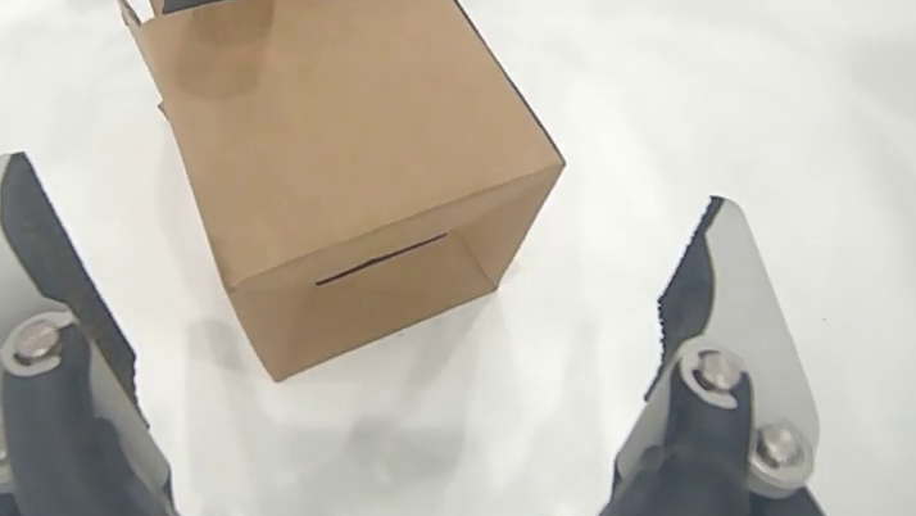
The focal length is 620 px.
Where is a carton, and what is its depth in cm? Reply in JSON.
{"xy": [356, 126], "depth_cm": 14.9}
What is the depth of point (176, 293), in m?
0.204
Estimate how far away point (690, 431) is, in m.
0.073
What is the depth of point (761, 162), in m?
0.244
